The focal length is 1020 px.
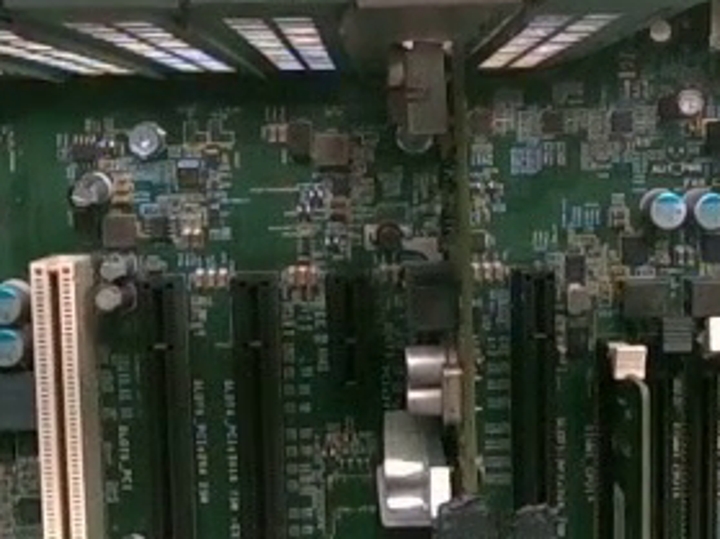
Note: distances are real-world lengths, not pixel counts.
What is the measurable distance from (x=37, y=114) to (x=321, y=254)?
6.9 centimetres

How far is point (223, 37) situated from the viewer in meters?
0.149

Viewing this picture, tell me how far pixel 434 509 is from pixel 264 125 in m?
0.099

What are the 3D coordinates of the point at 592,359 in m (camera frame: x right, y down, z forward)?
(0.053, 0.020, 0.229)

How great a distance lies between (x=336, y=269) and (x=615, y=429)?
0.070m

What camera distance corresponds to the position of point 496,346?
228 mm

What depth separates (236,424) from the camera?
0.760ft

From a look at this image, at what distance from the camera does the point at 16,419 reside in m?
0.228

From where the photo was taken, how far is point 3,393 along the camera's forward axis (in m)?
0.227

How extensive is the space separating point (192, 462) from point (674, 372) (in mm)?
109

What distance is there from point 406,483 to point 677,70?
115 mm

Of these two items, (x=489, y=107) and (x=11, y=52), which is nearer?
(x=11, y=52)

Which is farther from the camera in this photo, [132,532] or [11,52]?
[132,532]

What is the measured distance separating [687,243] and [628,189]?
18 millimetres

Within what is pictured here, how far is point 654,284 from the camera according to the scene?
8.77 inches

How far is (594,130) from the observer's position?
223 millimetres

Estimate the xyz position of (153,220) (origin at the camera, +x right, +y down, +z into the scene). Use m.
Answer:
(-0.045, -0.011, 0.227)

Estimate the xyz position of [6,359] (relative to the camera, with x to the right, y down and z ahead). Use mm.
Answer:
(-75, 19, 225)

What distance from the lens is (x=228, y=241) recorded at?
0.749ft

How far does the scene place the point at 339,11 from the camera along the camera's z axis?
124 millimetres
